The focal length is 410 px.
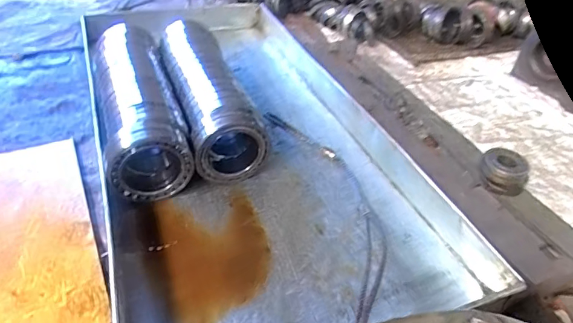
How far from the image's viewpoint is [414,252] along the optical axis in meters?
0.892

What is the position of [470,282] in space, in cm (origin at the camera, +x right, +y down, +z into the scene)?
(36.5, 24.0, 82.1)

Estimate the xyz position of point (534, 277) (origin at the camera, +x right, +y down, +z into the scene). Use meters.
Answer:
(0.530, 0.247, 0.884)

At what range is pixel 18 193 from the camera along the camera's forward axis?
3.681 ft

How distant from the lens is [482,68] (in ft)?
5.526

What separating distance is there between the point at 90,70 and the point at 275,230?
0.814 metres

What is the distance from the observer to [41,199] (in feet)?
3.659

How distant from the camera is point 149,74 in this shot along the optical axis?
1148 millimetres

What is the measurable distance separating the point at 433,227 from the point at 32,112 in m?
1.356

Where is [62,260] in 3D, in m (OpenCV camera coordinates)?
(-0.515, 0.227, 0.952)

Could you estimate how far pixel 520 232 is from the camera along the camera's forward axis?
1.007 m

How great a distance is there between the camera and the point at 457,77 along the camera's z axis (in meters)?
1.630

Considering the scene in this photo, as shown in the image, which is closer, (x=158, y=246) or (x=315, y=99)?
(x=158, y=246)

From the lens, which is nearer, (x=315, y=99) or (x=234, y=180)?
(x=234, y=180)

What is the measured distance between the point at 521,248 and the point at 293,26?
137.2 cm

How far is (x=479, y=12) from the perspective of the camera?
1.715 meters

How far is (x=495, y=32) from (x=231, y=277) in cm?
154.9

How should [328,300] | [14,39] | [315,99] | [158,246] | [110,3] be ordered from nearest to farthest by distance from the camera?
[328,300], [158,246], [315,99], [14,39], [110,3]

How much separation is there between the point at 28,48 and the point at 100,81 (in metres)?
0.932

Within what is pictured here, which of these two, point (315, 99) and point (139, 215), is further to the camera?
point (315, 99)

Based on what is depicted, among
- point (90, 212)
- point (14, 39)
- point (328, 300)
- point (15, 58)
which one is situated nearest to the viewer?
point (328, 300)

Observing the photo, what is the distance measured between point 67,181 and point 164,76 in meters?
0.404

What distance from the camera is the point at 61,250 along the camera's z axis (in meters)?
0.970
